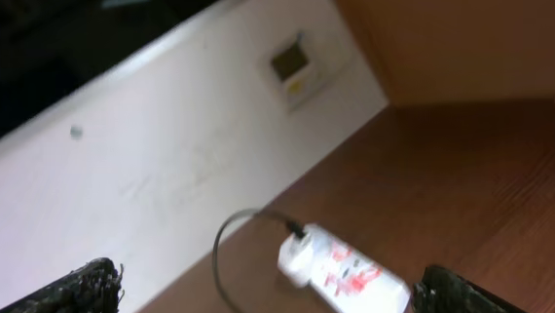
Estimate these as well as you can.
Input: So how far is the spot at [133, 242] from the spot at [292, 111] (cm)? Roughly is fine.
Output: Roughly 41 centimeters.
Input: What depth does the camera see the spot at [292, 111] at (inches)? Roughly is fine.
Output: Roughly 27 inches.
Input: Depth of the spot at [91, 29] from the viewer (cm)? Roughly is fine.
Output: Roughly 57 centimeters.
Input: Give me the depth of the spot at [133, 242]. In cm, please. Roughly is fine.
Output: Roughly 59 centimeters.
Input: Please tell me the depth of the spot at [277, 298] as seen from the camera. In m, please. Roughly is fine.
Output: Roughly 0.43 meters.
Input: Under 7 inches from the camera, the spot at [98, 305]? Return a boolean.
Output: True
